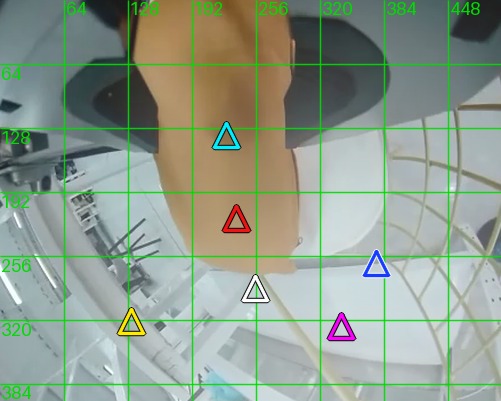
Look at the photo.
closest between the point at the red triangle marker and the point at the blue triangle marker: The point at the red triangle marker
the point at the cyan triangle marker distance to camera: 14 centimeters
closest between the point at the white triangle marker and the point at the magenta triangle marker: The point at the white triangle marker
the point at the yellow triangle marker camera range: 23 centimeters
